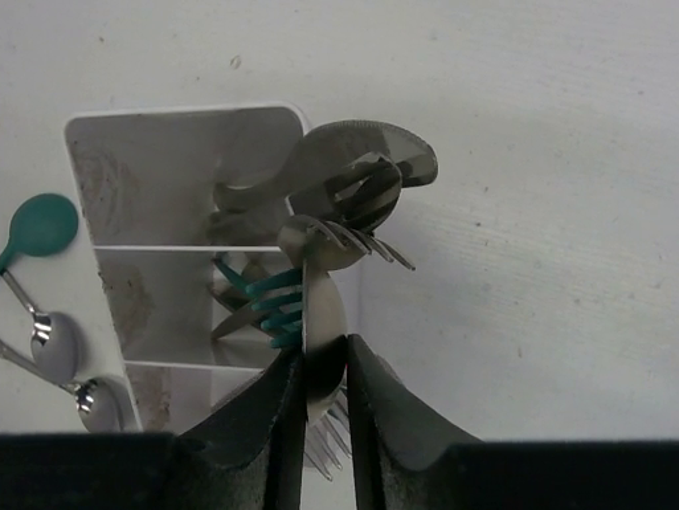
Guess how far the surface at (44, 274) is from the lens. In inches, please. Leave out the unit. 13.6
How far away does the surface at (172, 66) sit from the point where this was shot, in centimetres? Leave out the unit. 33.5
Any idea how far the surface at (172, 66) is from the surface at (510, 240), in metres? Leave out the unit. 0.235
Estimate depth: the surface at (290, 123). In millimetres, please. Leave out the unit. 180
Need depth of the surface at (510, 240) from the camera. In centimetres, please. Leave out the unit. 28.9
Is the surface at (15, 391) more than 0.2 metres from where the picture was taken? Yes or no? yes
